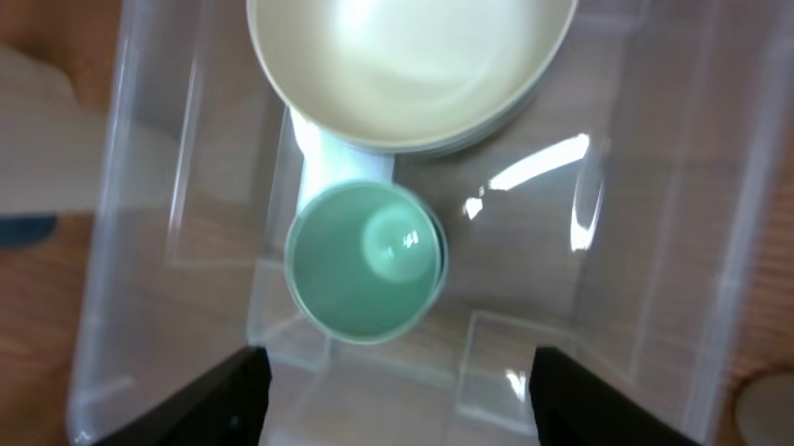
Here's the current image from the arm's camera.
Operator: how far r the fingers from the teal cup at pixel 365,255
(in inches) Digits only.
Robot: 6.9
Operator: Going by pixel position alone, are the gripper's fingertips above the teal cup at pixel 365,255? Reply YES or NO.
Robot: NO
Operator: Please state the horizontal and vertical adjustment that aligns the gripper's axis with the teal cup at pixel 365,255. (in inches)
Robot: left by 0.8 and down by 2.4
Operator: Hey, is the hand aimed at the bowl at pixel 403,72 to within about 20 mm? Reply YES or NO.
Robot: NO
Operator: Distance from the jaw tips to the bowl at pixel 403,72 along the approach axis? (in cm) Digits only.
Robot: 21.0
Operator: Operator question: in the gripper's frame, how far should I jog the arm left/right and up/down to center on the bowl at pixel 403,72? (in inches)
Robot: right by 0.2 and up by 2.0
